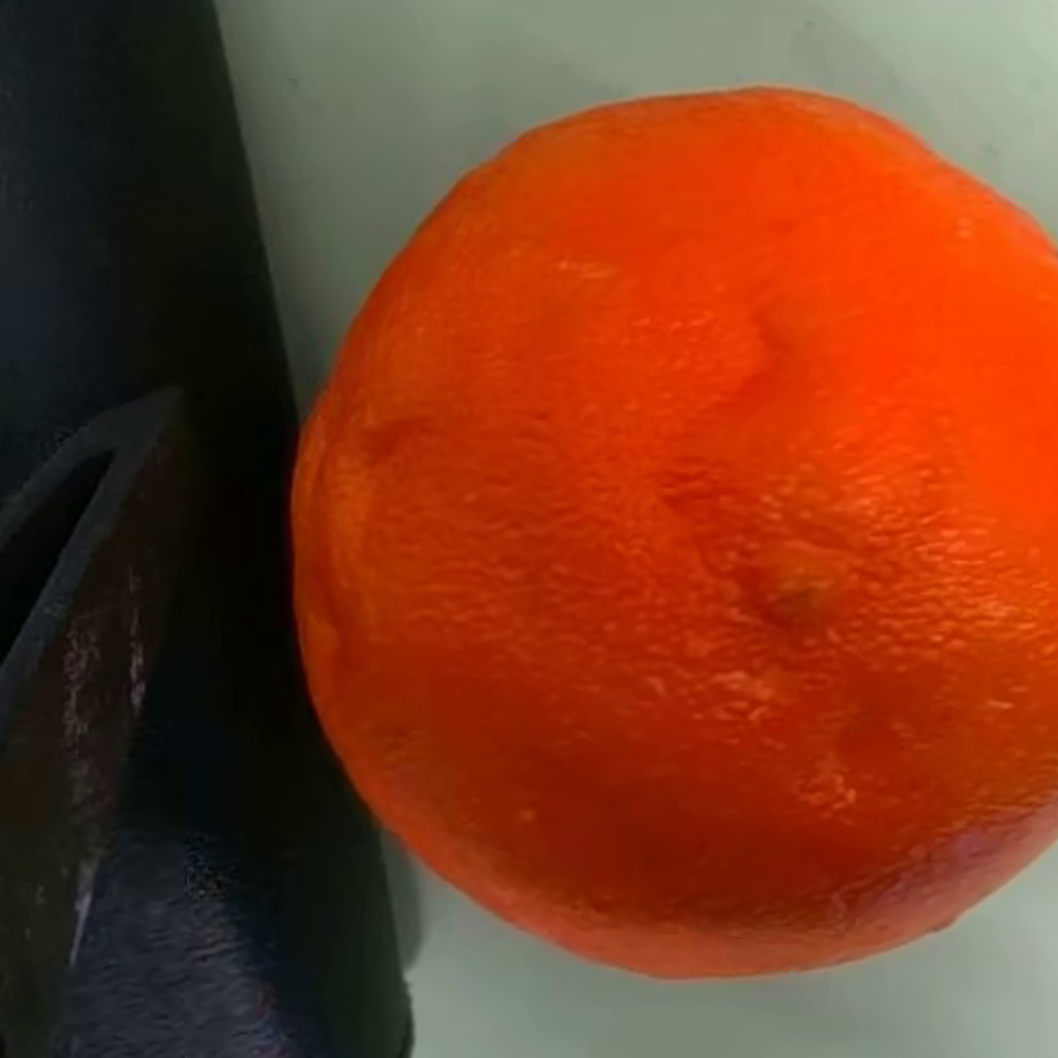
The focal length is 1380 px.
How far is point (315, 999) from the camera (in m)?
0.134
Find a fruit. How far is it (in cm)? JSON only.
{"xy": [738, 483], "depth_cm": 8.6}
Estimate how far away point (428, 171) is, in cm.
15.6
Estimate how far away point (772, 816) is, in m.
0.091
